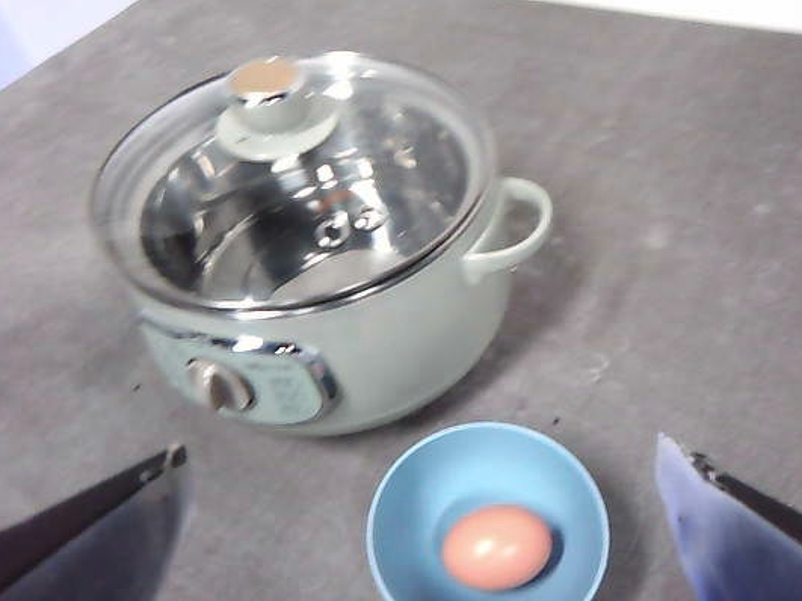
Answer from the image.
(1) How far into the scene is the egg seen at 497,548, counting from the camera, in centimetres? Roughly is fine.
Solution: 35
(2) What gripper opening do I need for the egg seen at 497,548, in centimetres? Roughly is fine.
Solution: 6
